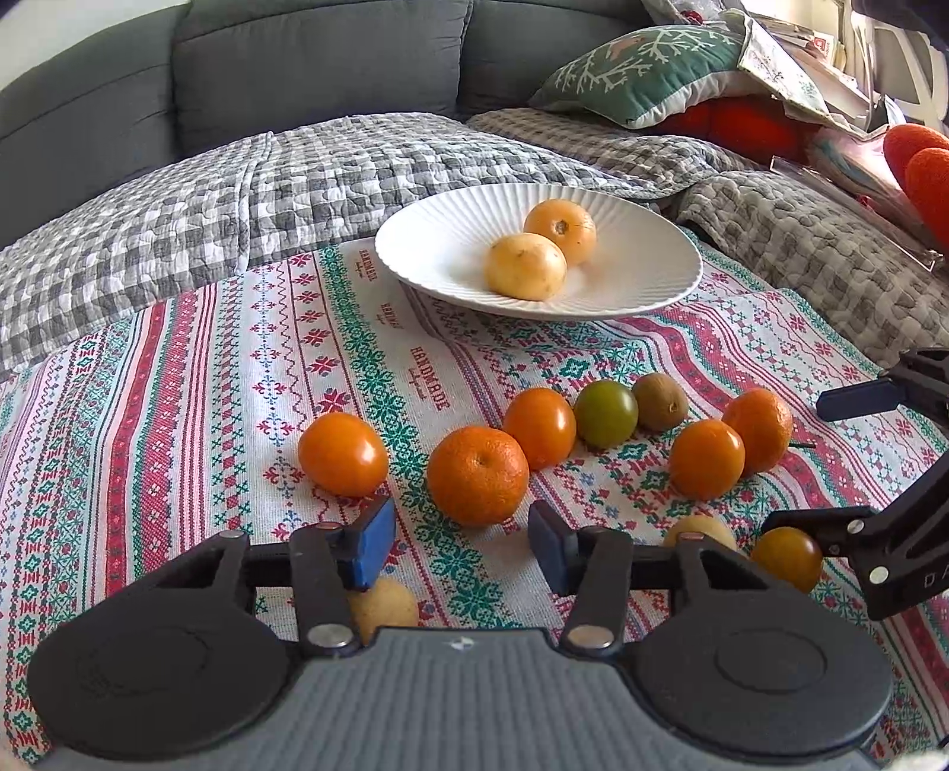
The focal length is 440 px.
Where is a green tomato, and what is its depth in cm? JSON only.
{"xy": [605, 414], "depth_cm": 18.3}
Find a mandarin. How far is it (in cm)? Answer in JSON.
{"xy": [478, 476], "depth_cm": 15.0}
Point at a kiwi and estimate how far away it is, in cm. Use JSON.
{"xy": [660, 402], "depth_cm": 18.8}
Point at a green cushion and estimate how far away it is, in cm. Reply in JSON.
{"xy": [641, 77], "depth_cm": 41.6}
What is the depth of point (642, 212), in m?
0.301
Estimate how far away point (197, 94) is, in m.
0.565
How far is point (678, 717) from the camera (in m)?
0.039
